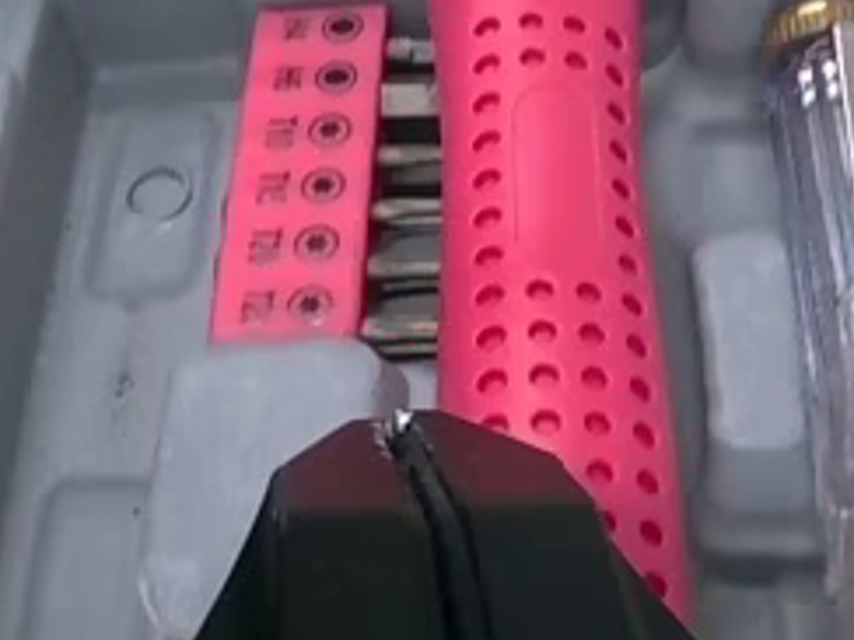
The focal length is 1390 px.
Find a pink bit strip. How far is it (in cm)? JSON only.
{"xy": [320, 169], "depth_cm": 15.8}
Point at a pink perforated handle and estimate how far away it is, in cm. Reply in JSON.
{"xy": [551, 309], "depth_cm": 13.7}
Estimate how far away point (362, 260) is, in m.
0.152
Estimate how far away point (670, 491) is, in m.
0.127
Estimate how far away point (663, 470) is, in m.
0.128
